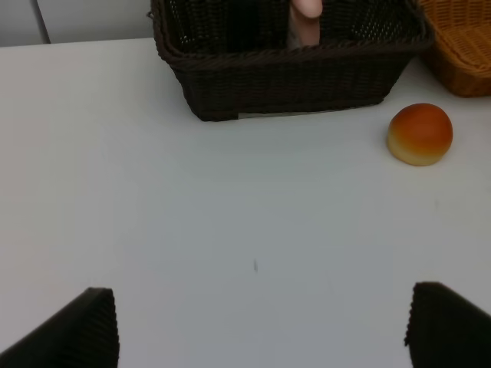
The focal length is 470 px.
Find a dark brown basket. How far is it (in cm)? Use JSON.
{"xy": [291, 76], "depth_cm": 50.1}
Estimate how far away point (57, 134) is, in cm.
52.6
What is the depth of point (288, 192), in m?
0.482
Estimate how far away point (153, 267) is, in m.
0.422
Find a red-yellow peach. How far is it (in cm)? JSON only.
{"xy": [419, 136], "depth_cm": 48.9}
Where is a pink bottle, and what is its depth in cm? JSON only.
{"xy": [308, 14], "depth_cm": 52.2}
